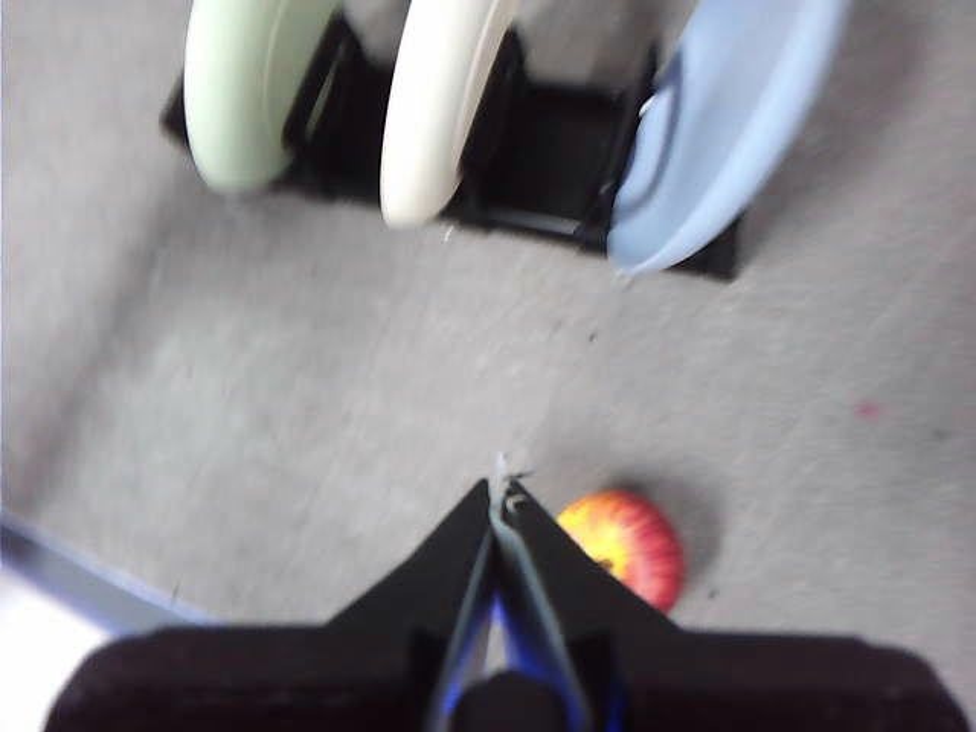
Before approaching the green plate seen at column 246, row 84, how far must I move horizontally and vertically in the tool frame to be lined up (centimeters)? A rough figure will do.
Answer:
It's 14 cm left and 8 cm up in the gripper's frame.
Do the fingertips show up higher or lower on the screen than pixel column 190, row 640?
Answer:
In the photo, the fingertips appear higher than pixel column 190, row 640.
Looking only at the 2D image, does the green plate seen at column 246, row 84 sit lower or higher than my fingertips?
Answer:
The green plate seen at column 246, row 84 is higher in the 2D image.
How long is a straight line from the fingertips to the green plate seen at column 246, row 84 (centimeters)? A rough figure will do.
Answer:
Roughly 35 cm.
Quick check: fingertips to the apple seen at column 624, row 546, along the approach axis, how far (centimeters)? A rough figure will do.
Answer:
Estimated 17 cm.
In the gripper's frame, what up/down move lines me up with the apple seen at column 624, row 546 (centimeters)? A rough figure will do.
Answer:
In the tool frame, the vertical correction needed to align with the apple seen at column 624, row 546 is 13 cm down.
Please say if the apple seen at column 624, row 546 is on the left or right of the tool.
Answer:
Looks like right.
